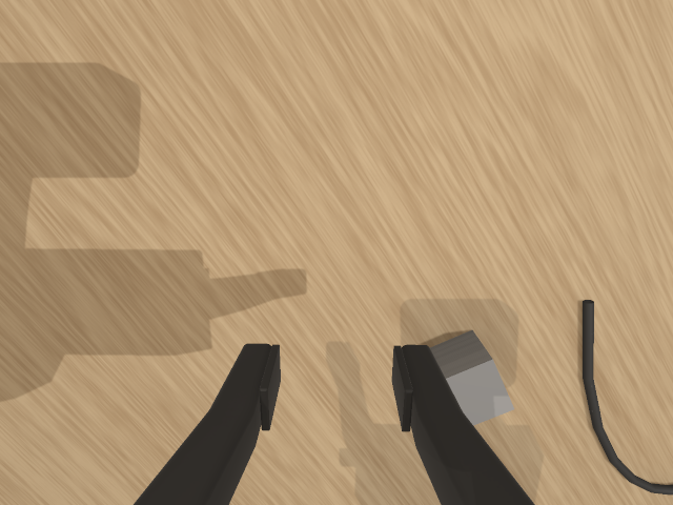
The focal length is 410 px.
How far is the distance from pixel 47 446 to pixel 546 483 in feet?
0.99

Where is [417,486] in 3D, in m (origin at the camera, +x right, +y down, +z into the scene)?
(0.050, 0.143, 0.250)

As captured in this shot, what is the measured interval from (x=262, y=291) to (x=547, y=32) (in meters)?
0.18

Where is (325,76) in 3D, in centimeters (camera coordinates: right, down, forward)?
(-0.5, -8.1, 18.7)

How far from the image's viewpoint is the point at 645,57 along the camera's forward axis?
18.4 cm

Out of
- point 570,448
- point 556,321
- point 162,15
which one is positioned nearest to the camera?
point 162,15

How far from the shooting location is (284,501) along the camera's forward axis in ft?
0.83

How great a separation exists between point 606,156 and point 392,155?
10.2cm

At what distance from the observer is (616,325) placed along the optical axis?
220 millimetres

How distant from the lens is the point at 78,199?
0.665 ft

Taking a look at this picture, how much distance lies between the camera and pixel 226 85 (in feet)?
0.62

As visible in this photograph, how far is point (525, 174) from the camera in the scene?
0.20 m

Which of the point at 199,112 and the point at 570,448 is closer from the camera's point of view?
the point at 199,112

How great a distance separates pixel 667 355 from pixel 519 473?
0.353 ft

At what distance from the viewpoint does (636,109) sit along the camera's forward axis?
0.623 ft

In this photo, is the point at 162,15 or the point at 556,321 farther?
the point at 556,321

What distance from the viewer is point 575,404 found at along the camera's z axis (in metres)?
0.23
